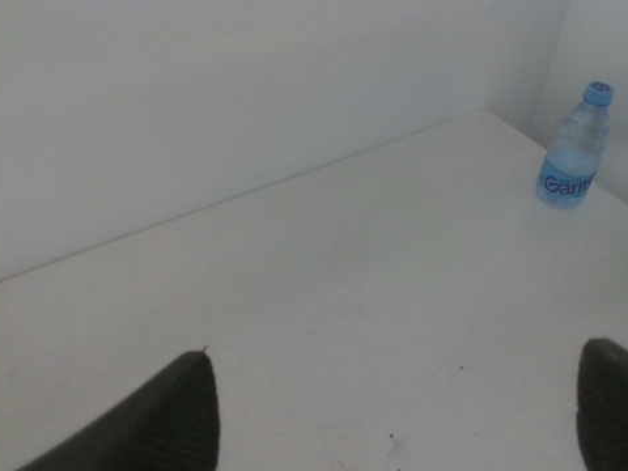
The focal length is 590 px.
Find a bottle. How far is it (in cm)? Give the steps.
Location: (572, 147)
Edges: (552, 206), (604, 83)
Size in pixels = √((604 - 552)² + (206 - 83)²) = 134 px
True size ≈ 16.6 cm
Distance from the camera = focal length × true size / size in pixels = 590 × 16.6 / 134 = 73.1 cm
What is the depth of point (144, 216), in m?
0.681
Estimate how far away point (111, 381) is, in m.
0.548
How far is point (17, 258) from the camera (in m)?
0.614
